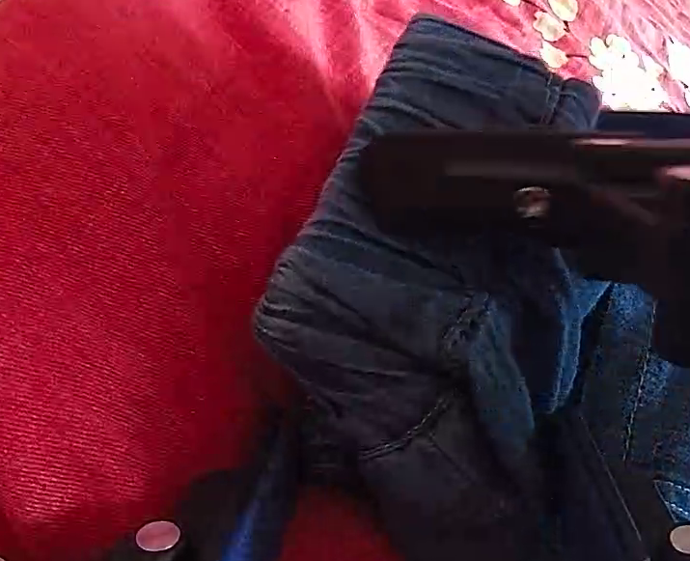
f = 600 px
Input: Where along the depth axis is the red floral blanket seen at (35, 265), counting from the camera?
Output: about 0.097 m
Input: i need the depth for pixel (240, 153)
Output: about 0.131 m
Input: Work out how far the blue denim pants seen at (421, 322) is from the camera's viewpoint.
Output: about 0.090 m
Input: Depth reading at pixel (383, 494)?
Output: about 0.097 m
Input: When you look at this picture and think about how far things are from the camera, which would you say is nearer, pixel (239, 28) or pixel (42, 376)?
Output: pixel (42, 376)
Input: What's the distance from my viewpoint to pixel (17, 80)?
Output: about 0.108 m
